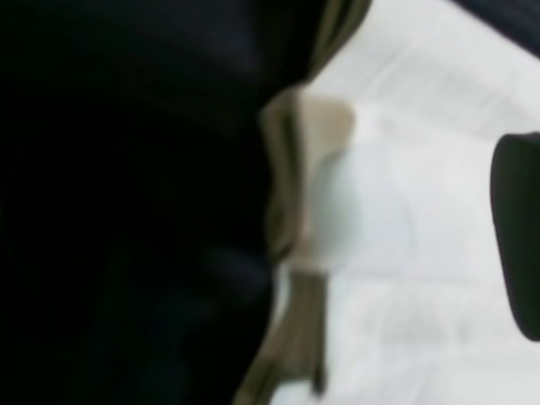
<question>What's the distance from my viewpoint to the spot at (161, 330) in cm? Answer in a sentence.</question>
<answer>The spot at (161, 330) has a depth from the camera of 11.7 cm.</answer>
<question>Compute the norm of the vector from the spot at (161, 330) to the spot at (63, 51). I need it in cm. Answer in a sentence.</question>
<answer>The distance of the spot at (161, 330) from the spot at (63, 51) is about 6.3 cm.</answer>
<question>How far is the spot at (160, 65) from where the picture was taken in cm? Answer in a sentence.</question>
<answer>The spot at (160, 65) lies at roughly 10.1 cm from the camera.</answer>
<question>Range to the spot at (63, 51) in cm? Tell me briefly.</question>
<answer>The camera depth at the spot at (63, 51) is 9.3 cm.</answer>
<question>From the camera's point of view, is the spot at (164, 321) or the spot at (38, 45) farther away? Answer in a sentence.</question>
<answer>Depth comparison of the spot at (38, 45) and the spot at (164, 321): the farther is the spot at (164, 321).</answer>
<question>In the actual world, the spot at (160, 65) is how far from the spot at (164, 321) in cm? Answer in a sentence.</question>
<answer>The distance separating the spot at (160, 65) and the spot at (164, 321) is roughly 5.7 cm.</answer>
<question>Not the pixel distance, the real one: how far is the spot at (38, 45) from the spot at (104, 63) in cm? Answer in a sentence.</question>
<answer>The estimated distance from the spot at (104, 63) to the spot at (38, 45) is 1.1 cm.</answer>
